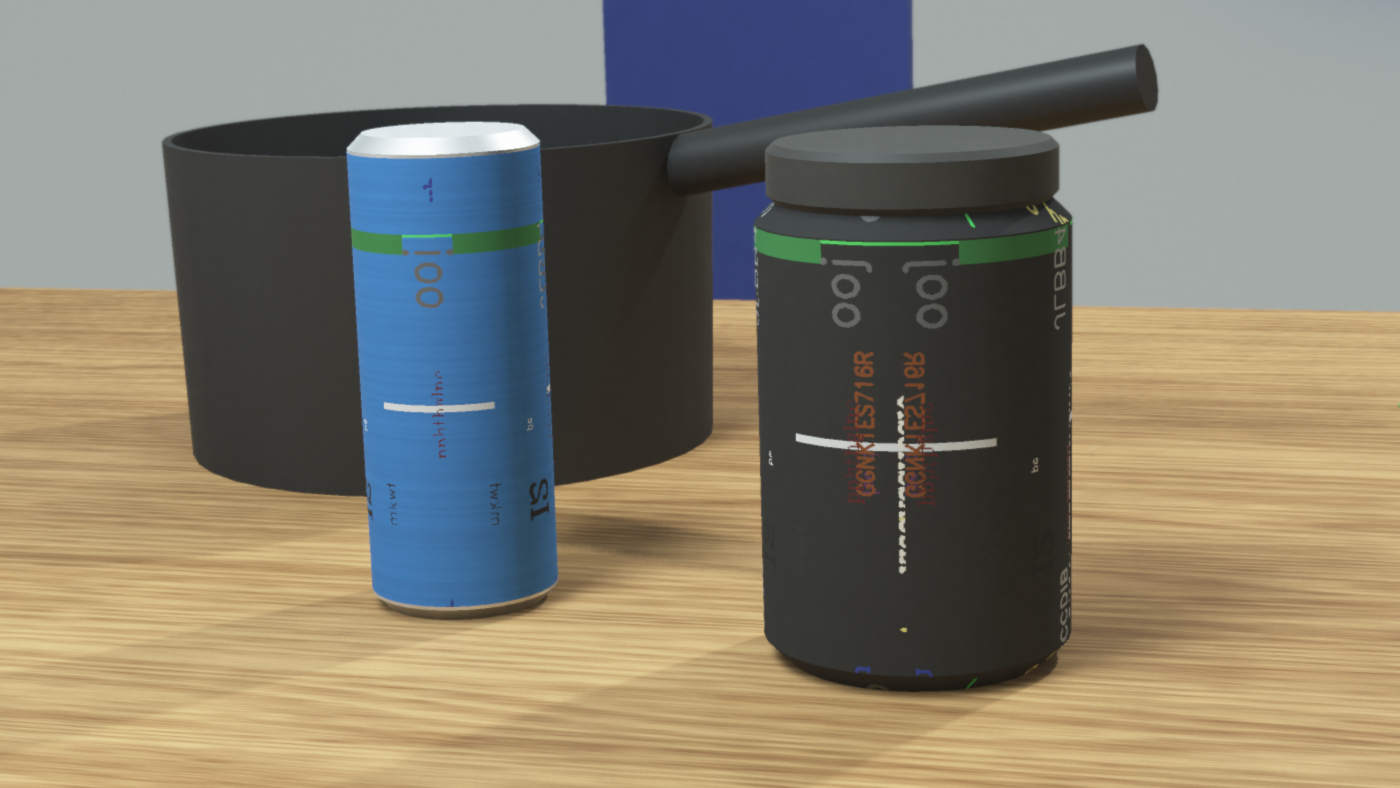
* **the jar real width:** 3.1in
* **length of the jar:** 5.6in
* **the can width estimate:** 2.0in
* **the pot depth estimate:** 31.8in
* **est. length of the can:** 5.4in
